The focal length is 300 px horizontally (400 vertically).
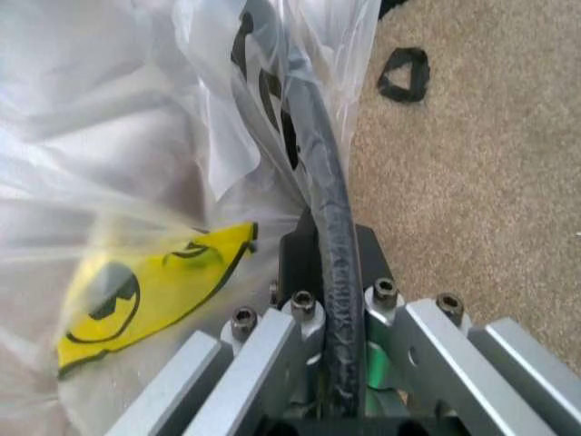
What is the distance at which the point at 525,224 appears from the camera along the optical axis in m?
0.28

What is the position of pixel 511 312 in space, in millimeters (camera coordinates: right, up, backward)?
(206, -63, -268)

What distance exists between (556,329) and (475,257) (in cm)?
7.4

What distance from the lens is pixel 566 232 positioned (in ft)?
0.88

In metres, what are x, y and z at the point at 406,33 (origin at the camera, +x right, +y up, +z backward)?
(0.158, 0.186, -0.388)

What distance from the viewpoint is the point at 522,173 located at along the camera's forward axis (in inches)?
11.61

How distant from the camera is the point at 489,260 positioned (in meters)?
0.29

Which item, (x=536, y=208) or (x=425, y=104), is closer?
(x=536, y=208)

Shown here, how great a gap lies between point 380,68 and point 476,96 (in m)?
0.12

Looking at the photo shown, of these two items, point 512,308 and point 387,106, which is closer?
point 512,308

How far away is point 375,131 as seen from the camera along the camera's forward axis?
1.213 feet

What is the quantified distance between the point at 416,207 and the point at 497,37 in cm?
18.3

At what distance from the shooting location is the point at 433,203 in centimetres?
32.1

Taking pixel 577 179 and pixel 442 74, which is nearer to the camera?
pixel 577 179

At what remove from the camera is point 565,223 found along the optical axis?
0.889ft

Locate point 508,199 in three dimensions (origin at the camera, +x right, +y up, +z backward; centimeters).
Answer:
(22.3, 1.6, -29.4)

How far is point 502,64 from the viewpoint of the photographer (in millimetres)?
331

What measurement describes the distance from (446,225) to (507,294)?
0.07m

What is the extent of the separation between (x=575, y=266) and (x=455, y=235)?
95 mm

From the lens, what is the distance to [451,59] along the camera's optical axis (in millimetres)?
356

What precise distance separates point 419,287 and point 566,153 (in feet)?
0.56
